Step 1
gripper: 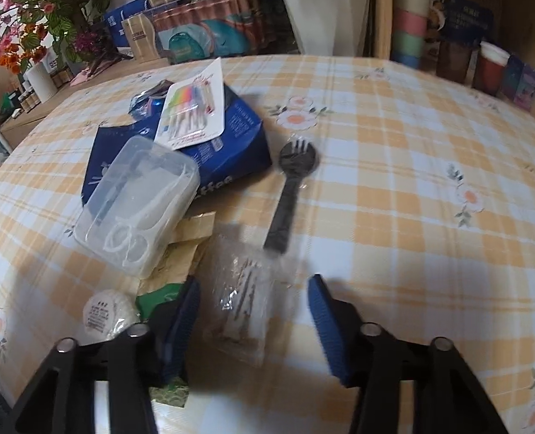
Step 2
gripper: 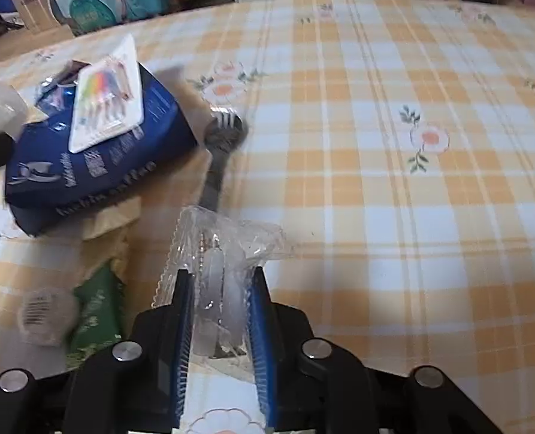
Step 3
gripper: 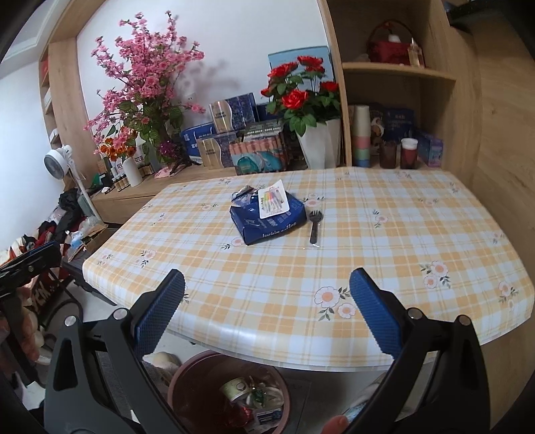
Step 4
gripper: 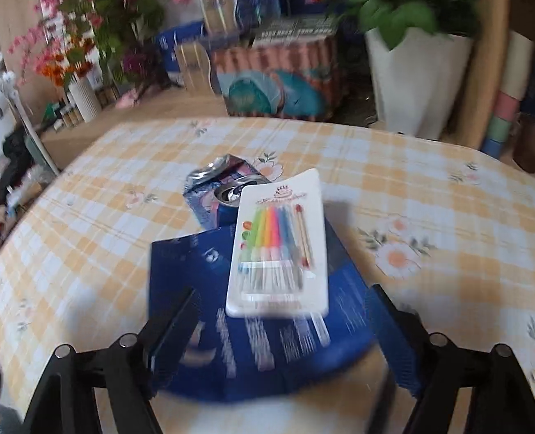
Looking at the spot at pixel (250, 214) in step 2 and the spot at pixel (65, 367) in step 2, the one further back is the spot at pixel (250, 214) in step 2.
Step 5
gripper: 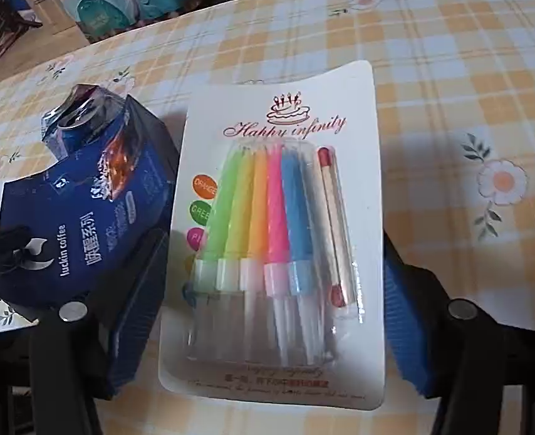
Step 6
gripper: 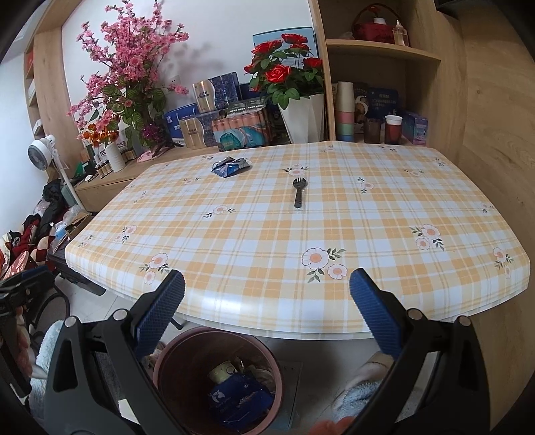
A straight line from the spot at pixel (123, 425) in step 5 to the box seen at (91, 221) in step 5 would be 13.4 cm long.
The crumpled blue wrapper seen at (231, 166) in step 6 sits 54.0 cm from the camera.
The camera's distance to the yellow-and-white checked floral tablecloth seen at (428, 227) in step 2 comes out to 20.1 cm.
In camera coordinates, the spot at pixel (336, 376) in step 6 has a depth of 46.3 cm.
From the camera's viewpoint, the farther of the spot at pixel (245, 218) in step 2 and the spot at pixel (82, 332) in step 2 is the spot at pixel (245, 218) in step 2.
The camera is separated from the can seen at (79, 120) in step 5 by 29.5 cm.
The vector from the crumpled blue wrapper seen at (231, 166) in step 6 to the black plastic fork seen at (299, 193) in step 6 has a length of 21.9 cm.
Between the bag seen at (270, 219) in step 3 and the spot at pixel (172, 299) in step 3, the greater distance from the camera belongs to the bag seen at (270, 219) in step 3.
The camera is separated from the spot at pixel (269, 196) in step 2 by 23.1 cm.
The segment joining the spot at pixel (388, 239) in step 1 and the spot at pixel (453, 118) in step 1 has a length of 21.6 cm.
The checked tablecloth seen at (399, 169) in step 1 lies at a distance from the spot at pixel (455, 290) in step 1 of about 10.6 cm.
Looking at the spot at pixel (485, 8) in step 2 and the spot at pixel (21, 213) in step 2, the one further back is the spot at pixel (485, 8) in step 2.
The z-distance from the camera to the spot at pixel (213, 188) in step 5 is 12.5 cm.
